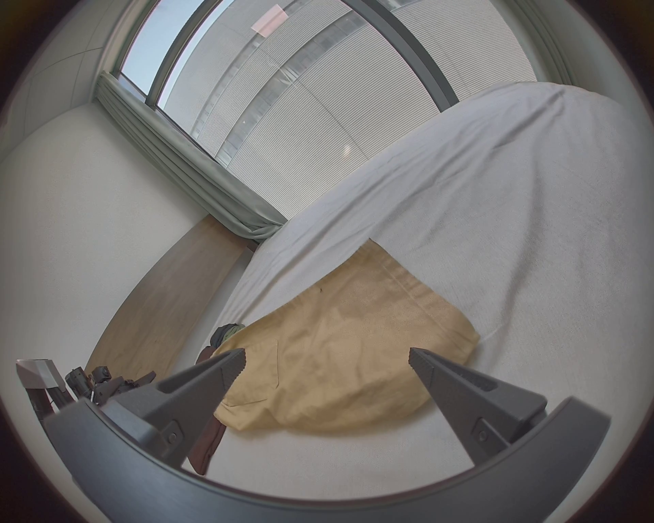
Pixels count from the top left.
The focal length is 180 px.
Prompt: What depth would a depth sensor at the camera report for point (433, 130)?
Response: ~0.528 m

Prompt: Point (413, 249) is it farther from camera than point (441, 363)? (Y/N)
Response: Y

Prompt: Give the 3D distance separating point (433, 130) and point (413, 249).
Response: ~0.634 m

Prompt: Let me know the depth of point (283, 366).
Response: ~0.259 m

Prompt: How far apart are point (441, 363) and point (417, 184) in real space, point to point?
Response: ~0.408 m

